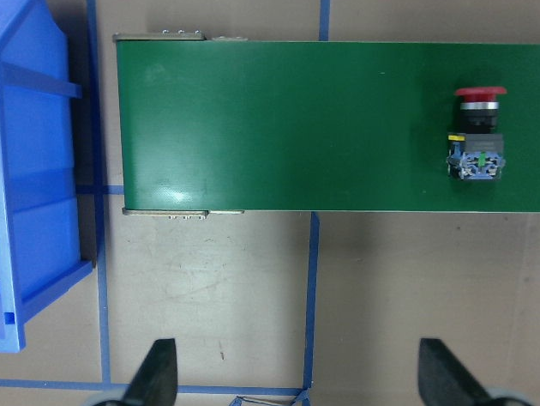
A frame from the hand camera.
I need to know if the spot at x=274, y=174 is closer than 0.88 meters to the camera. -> yep
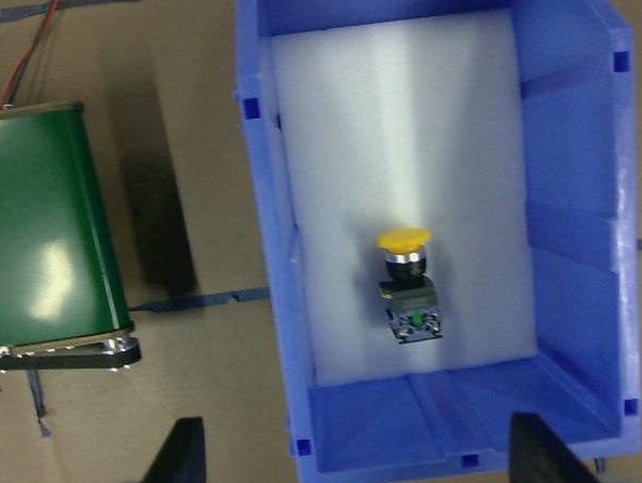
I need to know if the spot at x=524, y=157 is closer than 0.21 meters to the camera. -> nope
